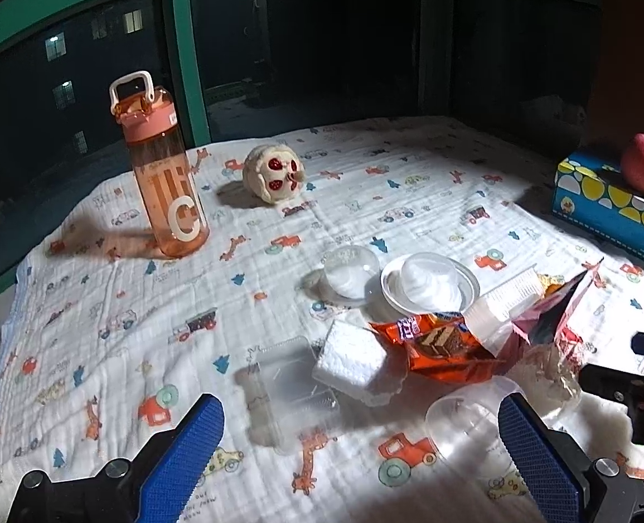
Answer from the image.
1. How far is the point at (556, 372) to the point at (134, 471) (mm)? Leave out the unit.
246
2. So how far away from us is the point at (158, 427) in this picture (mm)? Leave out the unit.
231
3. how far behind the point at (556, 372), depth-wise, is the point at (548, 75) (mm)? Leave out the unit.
366
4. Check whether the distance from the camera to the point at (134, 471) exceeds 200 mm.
No.
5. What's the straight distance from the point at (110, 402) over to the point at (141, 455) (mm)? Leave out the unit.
243
